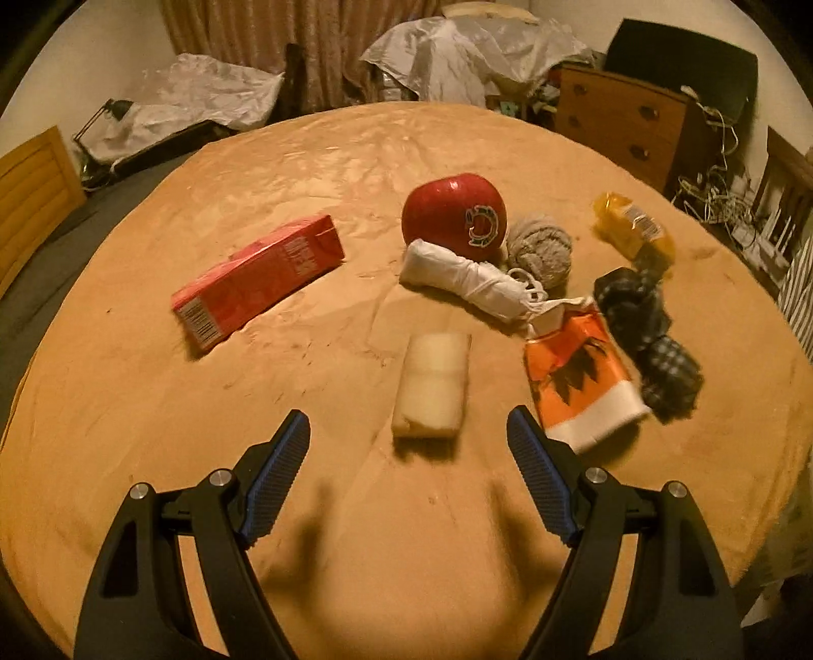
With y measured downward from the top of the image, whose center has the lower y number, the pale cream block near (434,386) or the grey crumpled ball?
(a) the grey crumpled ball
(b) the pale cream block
(a) the grey crumpled ball
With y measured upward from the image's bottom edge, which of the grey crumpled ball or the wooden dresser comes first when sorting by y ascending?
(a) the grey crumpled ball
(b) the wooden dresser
(a) the grey crumpled ball
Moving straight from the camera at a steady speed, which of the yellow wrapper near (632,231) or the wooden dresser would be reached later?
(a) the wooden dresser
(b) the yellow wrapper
(a) the wooden dresser
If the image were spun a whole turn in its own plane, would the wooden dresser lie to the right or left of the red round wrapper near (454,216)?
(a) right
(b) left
(a) right
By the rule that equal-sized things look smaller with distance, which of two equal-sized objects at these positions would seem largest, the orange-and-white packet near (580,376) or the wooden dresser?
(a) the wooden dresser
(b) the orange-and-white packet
(b) the orange-and-white packet
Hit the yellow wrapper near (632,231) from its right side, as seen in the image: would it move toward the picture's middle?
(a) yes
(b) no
(a) yes
